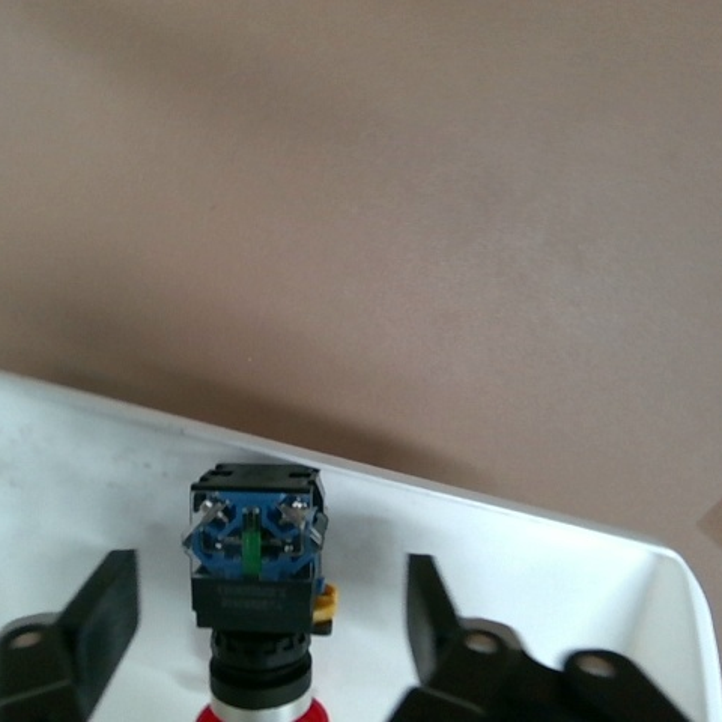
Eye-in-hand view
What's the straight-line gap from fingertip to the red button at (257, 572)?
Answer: 0.6 centimetres
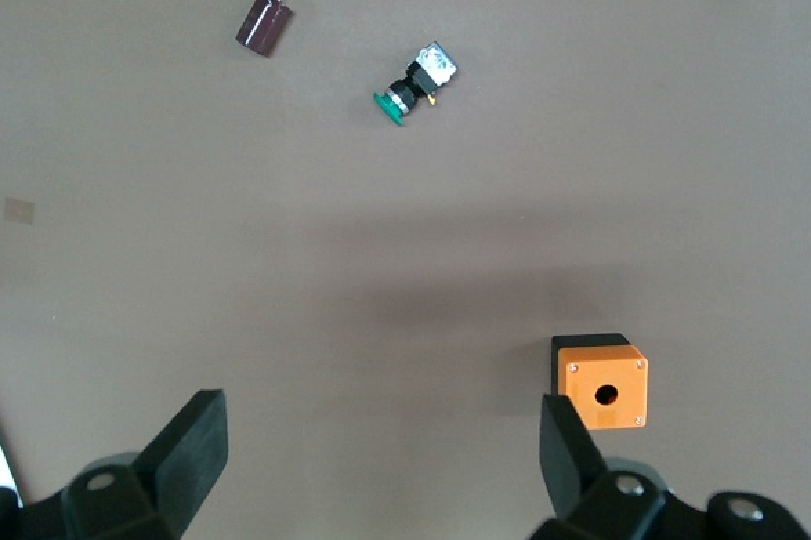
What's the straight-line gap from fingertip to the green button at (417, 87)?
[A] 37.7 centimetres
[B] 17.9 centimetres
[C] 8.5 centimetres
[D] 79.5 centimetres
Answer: A
